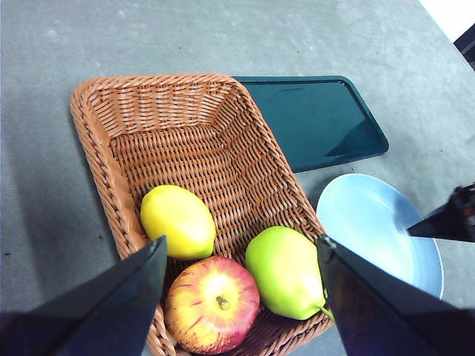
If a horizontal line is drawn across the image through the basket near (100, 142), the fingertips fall below it.
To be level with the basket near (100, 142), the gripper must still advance 7 inches.
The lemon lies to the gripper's left.
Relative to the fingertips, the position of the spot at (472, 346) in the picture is lower.
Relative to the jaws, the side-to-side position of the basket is 5 inches to the left.
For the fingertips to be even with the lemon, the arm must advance 6 inches.
